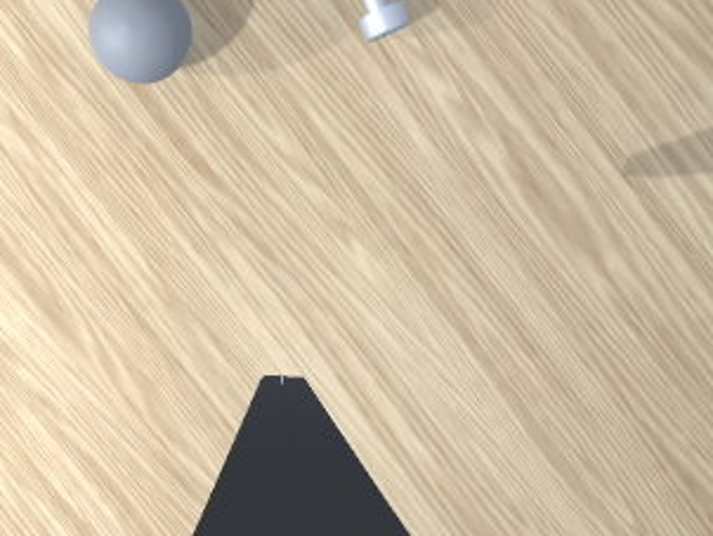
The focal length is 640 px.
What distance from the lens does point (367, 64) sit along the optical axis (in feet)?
0.91

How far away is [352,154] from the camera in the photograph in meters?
0.28

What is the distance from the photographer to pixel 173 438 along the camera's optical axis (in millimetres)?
306

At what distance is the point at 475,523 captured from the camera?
32.7cm

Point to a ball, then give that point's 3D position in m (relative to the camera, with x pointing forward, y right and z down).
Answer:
(140, 31), at (0.224, -0.083, -0.091)

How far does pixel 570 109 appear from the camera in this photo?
11.40 inches

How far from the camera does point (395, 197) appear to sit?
291 mm

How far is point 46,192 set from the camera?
274 millimetres

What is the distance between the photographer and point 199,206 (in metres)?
0.28
